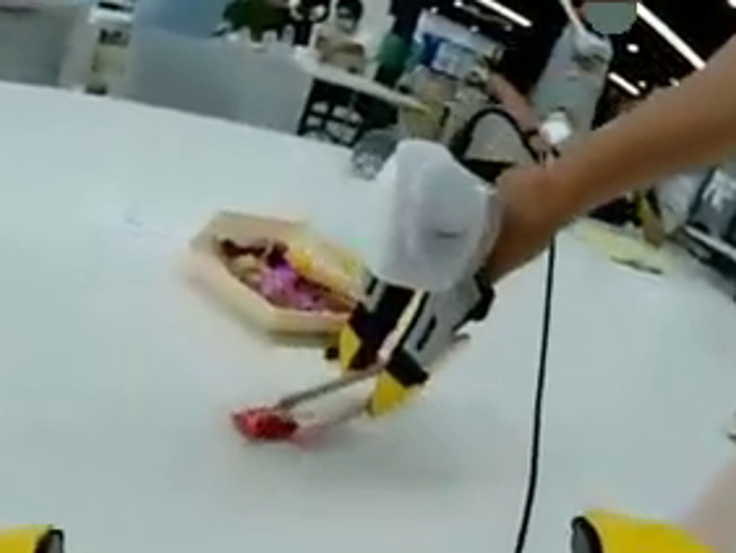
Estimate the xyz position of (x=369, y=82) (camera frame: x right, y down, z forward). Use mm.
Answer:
(26, -1256, 3439)

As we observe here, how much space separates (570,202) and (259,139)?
853 mm

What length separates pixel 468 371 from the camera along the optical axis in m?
0.544

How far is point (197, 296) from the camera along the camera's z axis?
0.478 m

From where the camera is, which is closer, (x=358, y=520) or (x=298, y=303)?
(x=358, y=520)

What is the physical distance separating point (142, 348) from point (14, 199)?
0.273 m

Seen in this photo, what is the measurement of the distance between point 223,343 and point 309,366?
0.073 metres

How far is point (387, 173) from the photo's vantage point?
11.13 inches

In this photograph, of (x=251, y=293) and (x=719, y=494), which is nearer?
(x=251, y=293)

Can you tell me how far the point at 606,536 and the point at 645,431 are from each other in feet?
1.818

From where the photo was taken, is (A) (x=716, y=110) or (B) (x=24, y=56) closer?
(A) (x=716, y=110)

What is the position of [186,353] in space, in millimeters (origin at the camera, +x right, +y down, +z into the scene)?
(-137, 59, 401)

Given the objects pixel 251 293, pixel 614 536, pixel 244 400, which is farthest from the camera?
pixel 251 293

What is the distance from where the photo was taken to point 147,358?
37.8 cm

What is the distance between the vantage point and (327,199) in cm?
86.4

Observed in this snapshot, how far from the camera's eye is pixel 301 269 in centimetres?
53.5

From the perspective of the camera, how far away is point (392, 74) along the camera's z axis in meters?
4.009

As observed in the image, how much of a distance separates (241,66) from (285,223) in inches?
30.47

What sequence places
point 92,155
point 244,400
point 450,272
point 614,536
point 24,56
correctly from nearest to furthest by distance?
point 614,536
point 450,272
point 244,400
point 92,155
point 24,56

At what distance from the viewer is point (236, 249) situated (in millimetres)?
558

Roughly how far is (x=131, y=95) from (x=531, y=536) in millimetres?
1117

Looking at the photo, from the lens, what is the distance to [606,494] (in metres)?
0.435

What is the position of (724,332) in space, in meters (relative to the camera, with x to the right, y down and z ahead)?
(0.897, 0.140, 1.173)
